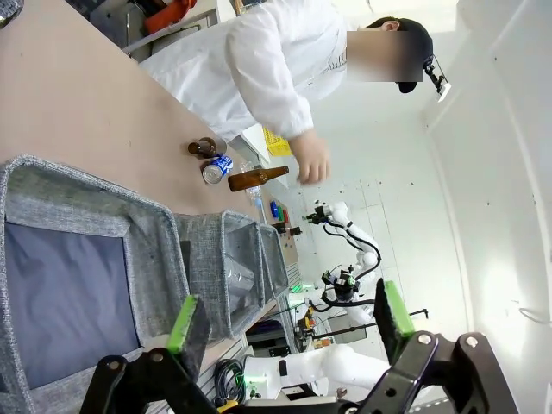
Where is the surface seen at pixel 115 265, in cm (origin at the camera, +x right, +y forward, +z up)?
(-21.3, 37.4, -7.0)

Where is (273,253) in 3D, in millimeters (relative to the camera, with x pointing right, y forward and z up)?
(-6, 1119, -147)

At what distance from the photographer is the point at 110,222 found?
38.1 cm

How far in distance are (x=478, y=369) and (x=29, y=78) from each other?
0.45 meters

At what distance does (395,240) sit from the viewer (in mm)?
3780

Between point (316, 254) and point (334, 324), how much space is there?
3.803 feet

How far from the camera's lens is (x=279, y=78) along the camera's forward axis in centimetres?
60.1

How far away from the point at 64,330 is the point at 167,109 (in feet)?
1.65

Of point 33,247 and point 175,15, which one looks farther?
point 175,15

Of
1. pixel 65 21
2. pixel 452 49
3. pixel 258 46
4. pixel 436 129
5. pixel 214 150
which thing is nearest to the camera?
pixel 65 21

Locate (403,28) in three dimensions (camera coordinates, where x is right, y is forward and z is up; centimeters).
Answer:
(38.5, 77.2, 55.7)

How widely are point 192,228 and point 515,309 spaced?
10.081ft

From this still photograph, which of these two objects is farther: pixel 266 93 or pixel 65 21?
pixel 266 93

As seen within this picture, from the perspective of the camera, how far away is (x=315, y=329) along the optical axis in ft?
8.82

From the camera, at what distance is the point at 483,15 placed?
1.60 meters

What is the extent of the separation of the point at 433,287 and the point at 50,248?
4.13 metres

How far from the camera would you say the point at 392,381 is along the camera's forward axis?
7.6 cm

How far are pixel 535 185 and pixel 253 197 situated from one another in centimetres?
205.6

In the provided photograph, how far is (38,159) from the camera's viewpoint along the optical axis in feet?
0.67

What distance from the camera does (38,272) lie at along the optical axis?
0.24m

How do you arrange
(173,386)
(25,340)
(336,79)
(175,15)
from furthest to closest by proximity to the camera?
(175,15), (336,79), (25,340), (173,386)

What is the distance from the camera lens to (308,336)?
231.6 centimetres

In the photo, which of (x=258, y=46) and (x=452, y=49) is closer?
(x=258, y=46)
